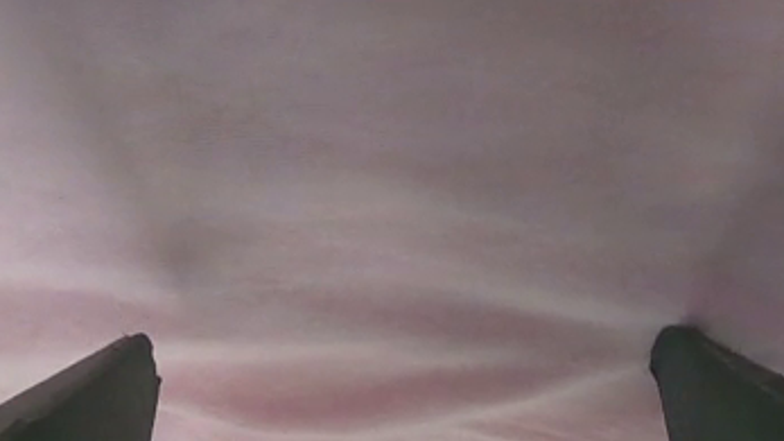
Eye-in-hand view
- gripper tip distance to the pink cloth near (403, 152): 3.6 cm
